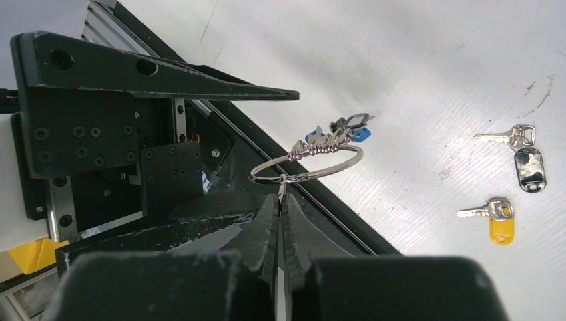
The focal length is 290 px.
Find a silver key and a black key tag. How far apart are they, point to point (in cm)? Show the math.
Silver key: at (498, 210), depth ≈ 31.8 cm
Black key tag: at (531, 176), depth ≈ 30.0 cm
Difference across the image ≈ 4.4 cm
Depth difference = 31.8 - 30.0 = 1.8 cm
Total distance = √(difference across the image² + depth difference²) = √(4.4² + 1.8²) = 4.8 cm
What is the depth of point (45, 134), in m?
0.124
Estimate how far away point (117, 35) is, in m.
0.533
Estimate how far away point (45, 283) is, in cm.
229.7
